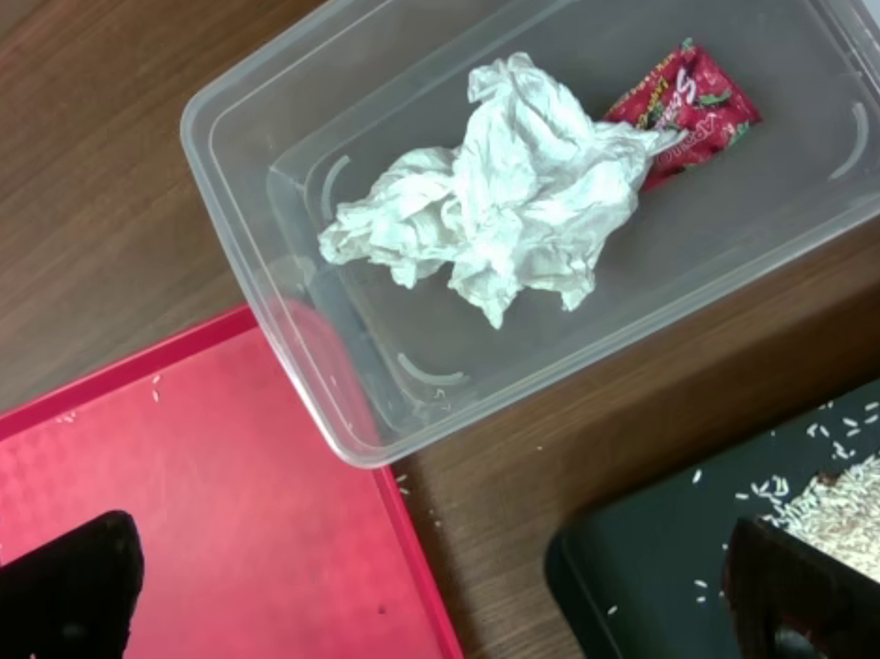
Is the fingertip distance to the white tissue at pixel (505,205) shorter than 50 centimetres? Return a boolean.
True
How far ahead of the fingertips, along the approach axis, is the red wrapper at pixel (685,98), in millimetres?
About 255 millimetres, forward only.
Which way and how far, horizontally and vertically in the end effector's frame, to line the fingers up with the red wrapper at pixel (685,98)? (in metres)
You'd move 0.127 metres to the right and 0.045 metres up.
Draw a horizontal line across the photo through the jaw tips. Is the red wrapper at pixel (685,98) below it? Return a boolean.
False.
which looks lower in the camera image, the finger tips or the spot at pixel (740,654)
The spot at pixel (740,654) is lower in the camera image.
